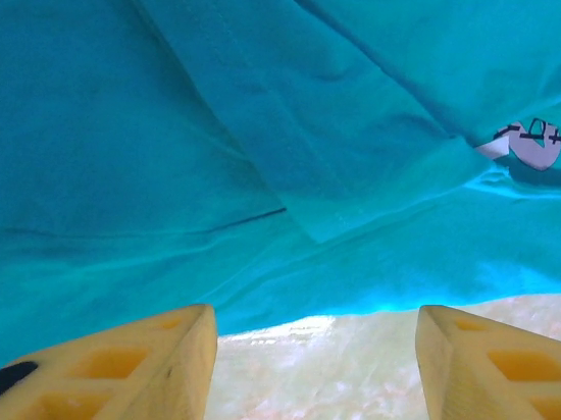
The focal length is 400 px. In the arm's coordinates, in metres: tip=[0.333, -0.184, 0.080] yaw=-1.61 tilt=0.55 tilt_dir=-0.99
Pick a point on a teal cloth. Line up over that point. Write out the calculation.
Teal cloth: pixel (237, 121)
Where the gripper would land: (247, 228)
Error right in the image ≈ -0.003 m
Error up in the image ≈ 0.039 m
Image right, in the arm's axes = (cos(yaw), sin(yaw)) = (cos(-1.61), sin(-1.61)) = (-0.039, -0.999)
Image up, in the arm's axes = (-sin(yaw), cos(yaw)) = (0.999, -0.039)
Move = error right · image right + error up · image up = -0.003 · (-0.039, -0.999) + 0.039 · (0.999, -0.039) = (0.039, 0.001) m
Goal = tip + move = (0.333, -0.184) + (0.039, 0.001) = (0.372, -0.183) m
Distance to move = √(0.039² + 0.001²) = 0.039 m
Lined up before the move (within 0.02 m)? 0.039 ≥ 0.02, so no
